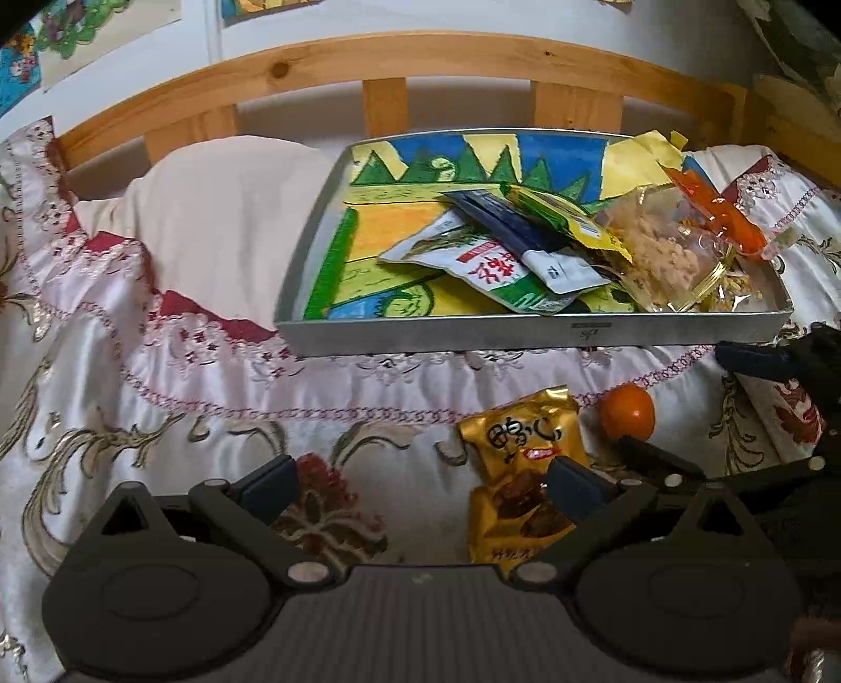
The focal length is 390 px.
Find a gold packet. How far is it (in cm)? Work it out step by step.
Position in the image: (515, 437)
Opposite edges: (474, 446), (578, 425)
Size in pixels = sqrt((578 - 474)^2 + (446 - 425)^2) = 106 px
Physical size: about 5.2 cm
Depth = focal length * physical size / size in pixels = 390 * 5.2 / 106 = 19.1 cm
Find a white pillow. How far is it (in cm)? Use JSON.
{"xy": [220, 211], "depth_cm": 29.1}
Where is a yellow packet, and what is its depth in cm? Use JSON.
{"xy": [562, 214], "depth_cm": 21.4}
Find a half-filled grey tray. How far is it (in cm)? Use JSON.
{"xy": [383, 174], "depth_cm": 34.8}
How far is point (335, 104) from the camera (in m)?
0.34
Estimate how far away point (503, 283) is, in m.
0.22
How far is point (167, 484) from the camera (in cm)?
16.9
